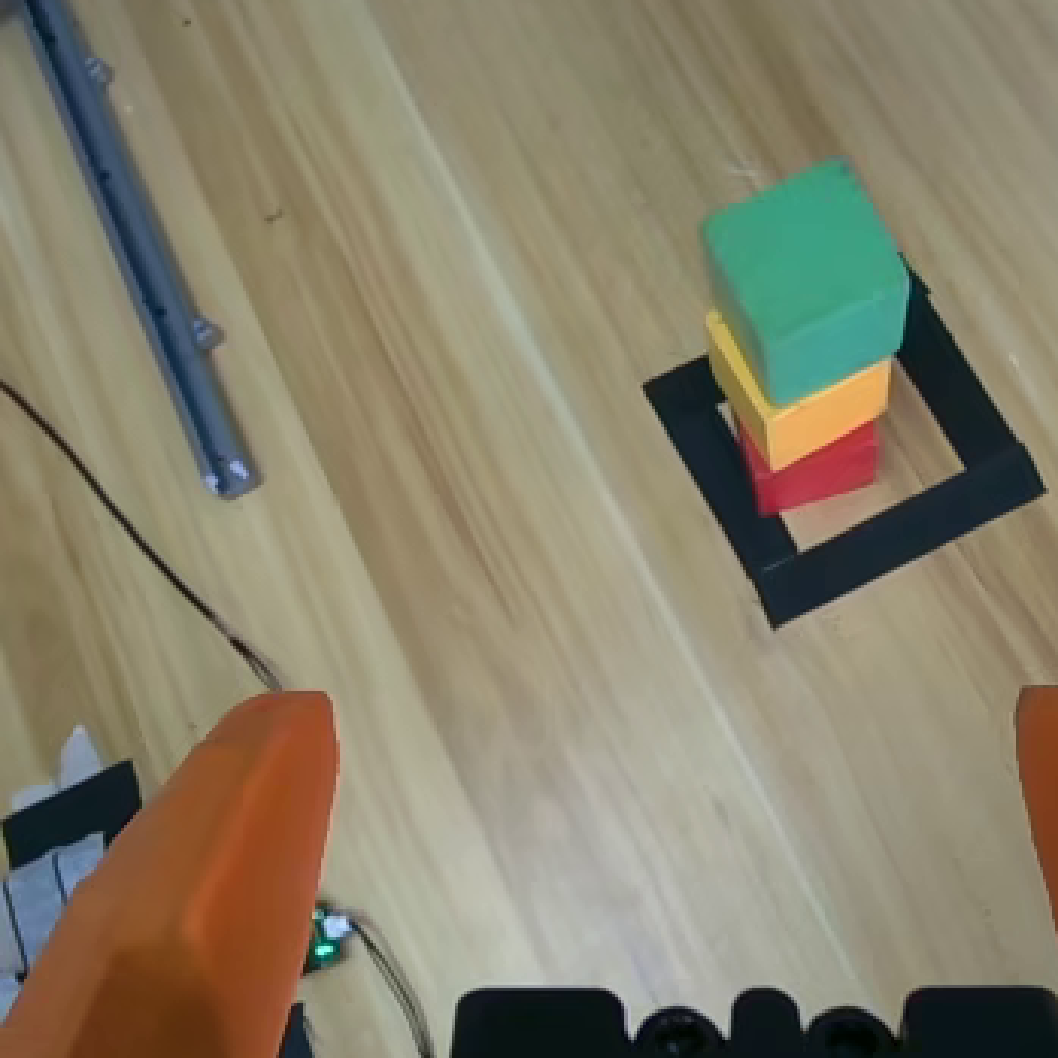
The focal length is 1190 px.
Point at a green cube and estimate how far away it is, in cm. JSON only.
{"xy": [807, 274], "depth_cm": 29.6}
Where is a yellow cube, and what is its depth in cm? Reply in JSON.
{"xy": [795, 428], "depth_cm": 34.5}
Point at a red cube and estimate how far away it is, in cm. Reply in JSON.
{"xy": [844, 465], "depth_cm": 38.6}
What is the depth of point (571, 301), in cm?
43.8
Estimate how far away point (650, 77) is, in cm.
45.0
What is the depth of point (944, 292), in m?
0.415
